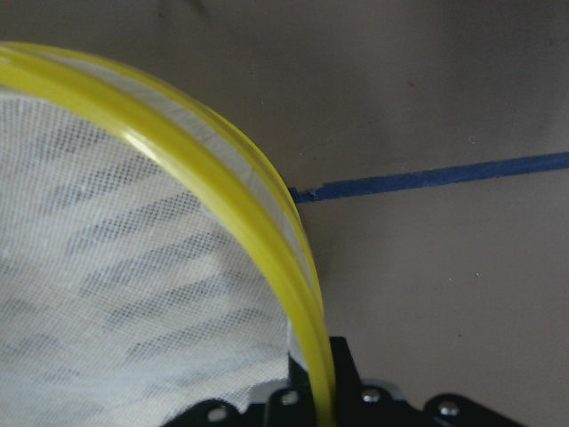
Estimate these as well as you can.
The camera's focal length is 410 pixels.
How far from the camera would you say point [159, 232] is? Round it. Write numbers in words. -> fourteen centimetres
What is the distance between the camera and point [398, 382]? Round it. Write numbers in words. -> twenty-eight centimetres
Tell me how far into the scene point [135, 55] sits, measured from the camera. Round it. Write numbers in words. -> twenty-two centimetres
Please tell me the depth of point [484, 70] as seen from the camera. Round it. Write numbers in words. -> twenty-three centimetres
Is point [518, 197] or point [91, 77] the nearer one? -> point [91, 77]
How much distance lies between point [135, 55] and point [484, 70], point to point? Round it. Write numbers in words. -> nineteen centimetres
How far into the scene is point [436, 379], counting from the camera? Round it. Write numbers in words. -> twenty-eight centimetres
